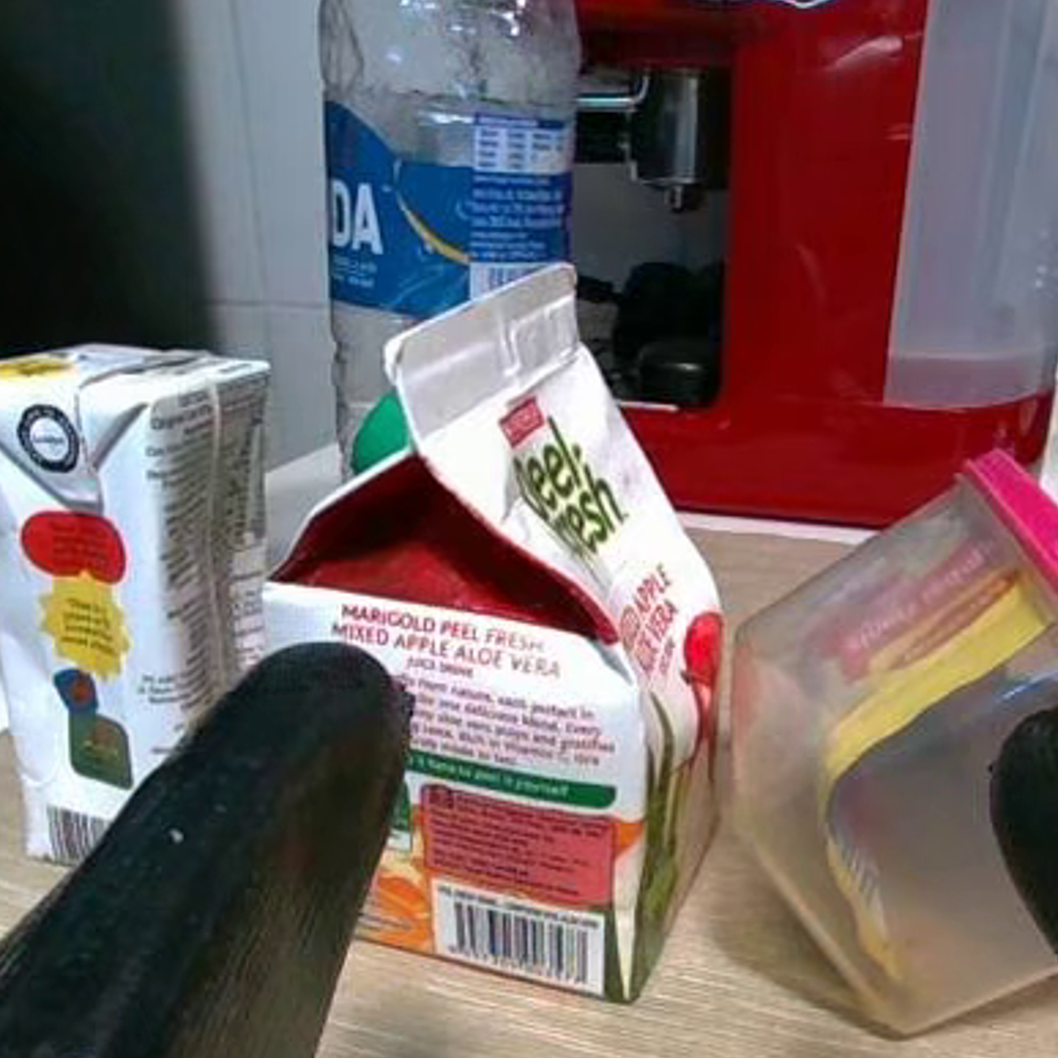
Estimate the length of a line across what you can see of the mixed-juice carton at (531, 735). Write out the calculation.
Physical span ≈ 11.4 cm
Endpoints: (402, 332), (617, 1001)
Span in pixels = √((617 - 402)² + (1001 - 332)²) = 703 px
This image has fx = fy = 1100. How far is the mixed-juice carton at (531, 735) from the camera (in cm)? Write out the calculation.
Depth = focal length · physical span / span in pixels = 1100 · 11.4 / 703 = 17.8 cm
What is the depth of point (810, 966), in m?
0.199
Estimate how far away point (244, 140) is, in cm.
66.2
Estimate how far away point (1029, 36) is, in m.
0.384
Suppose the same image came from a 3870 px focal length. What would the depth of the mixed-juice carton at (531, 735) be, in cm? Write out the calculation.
Depth = focal length · physical span / span in pixels = 3870 · 11.4 / 703 = 62.8 cm
